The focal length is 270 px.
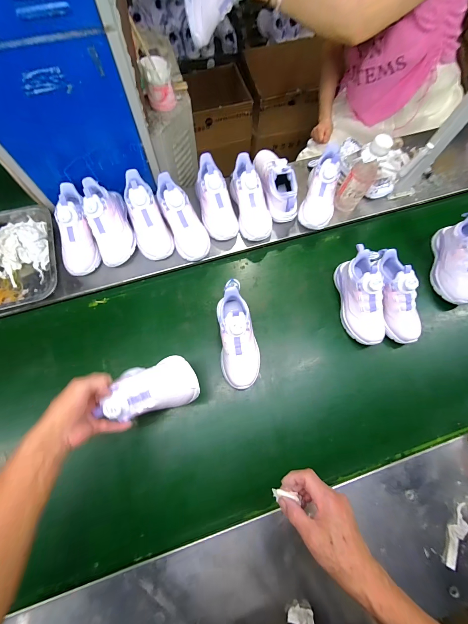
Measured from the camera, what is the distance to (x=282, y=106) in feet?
4.33

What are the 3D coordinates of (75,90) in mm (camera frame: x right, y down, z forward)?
(-288, -402, 481)

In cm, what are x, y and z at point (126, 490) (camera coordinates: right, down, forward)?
(-22.4, 37.2, 55.4)

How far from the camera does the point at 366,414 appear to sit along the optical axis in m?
0.60

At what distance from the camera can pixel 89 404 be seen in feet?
1.46

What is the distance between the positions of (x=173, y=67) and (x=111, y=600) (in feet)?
3.90

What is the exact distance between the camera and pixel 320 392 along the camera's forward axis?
0.61m

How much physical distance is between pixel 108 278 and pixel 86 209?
0.550 ft

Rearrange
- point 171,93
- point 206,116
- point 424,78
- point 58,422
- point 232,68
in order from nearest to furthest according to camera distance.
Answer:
1. point 58,422
2. point 171,93
3. point 424,78
4. point 206,116
5. point 232,68

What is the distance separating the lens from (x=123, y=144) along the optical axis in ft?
2.02

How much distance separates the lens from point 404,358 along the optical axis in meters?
0.65

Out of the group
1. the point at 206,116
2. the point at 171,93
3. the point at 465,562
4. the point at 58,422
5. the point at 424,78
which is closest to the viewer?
the point at 58,422

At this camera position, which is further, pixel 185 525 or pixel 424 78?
pixel 424 78

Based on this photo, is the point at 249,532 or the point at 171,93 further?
the point at 171,93

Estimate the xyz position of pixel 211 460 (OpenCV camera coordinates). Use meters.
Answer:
(-0.047, 0.316, 0.566)

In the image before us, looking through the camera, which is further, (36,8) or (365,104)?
(365,104)

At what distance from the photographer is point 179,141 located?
2.275ft

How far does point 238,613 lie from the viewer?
469 mm

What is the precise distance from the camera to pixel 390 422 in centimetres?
59.5

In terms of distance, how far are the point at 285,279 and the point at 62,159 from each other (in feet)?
1.97

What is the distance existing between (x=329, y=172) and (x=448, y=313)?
1.581 feet

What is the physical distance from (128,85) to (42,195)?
0.35 m

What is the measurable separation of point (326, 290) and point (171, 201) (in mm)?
455
